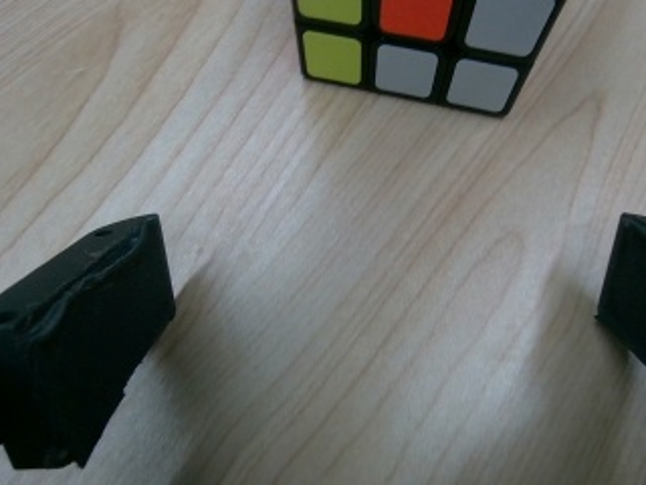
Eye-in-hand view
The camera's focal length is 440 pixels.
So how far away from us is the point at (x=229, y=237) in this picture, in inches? The depth is 4.1 in.
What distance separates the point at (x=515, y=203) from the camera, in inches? The depth is 4.0 in.
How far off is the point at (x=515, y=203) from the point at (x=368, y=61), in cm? About 5.0 cm.
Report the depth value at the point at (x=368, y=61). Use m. Maybe 0.107 m.
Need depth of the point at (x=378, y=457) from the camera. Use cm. Roughly 8.4 cm from the viewpoint.
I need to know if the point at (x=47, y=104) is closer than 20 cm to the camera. Yep.
